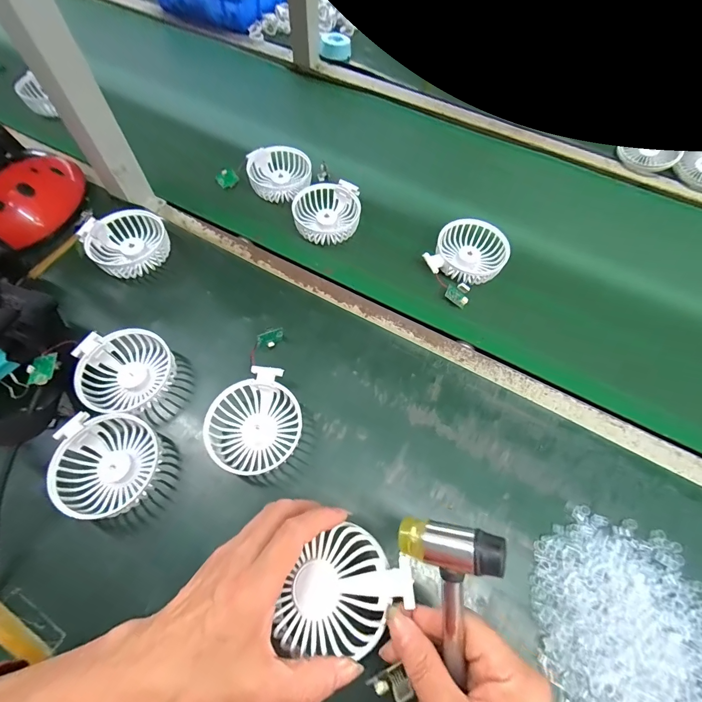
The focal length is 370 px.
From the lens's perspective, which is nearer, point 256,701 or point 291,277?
point 256,701

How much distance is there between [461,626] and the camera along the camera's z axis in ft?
0.723

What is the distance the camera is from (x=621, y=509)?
345mm

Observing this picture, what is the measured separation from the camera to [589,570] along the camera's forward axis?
31.1 cm

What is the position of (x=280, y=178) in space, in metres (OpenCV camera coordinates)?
(-0.101, -0.248, 0.527)

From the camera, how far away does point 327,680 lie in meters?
0.214

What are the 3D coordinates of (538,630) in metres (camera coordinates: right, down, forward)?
(0.155, 0.231, 0.303)

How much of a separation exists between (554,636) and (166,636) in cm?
29.1

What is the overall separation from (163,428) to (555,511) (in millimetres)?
404

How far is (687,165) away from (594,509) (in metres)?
0.561

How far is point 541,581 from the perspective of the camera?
31.5 centimetres

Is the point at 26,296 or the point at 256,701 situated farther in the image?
the point at 26,296

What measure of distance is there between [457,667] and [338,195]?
1.630 ft

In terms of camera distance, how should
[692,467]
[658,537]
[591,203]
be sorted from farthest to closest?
1. [591,203]
2. [692,467]
3. [658,537]

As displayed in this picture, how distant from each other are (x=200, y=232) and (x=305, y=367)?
0.240 metres

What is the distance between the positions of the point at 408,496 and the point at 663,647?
220 mm

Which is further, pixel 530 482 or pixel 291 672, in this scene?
pixel 530 482

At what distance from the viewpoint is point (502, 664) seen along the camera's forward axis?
0.204m

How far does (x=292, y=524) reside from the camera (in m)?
0.246

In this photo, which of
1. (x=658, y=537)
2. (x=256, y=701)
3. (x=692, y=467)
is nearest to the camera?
(x=256, y=701)

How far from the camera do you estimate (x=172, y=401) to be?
0.393 meters

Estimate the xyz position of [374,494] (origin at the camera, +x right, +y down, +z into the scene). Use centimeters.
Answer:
(2.2, 13.6, 34.7)

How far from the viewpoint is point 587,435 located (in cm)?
37.0
